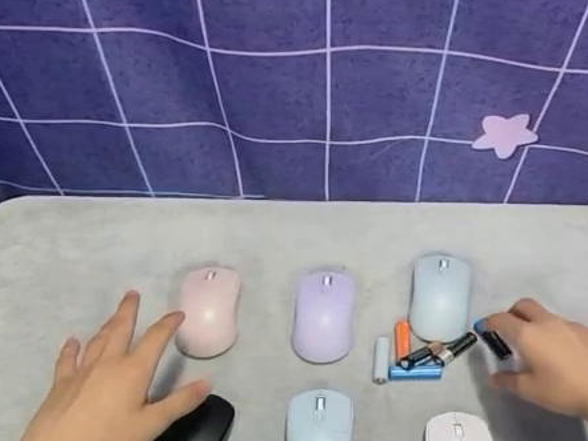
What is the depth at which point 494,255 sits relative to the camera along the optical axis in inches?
26.25

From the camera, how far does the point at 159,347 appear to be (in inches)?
19.08

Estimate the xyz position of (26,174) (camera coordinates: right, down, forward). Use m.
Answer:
(-0.303, -0.053, 0.782)

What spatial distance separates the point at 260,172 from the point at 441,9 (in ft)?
0.903

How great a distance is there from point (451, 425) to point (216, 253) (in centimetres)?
32.8

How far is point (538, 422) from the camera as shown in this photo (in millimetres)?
535

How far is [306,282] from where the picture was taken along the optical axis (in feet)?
2.074

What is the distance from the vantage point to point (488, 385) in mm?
560

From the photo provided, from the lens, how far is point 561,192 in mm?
699

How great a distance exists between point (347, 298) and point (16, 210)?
406mm

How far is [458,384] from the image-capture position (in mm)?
559

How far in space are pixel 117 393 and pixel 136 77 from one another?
1.120 ft

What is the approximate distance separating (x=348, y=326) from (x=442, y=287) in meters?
0.103

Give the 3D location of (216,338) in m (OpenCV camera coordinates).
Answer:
(-0.074, 0.127, 0.611)

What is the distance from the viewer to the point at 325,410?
0.526 meters

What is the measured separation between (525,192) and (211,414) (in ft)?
1.409

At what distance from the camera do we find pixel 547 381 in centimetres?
43.2

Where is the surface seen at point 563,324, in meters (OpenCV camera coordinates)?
(0.209, 0.089, 0.468)
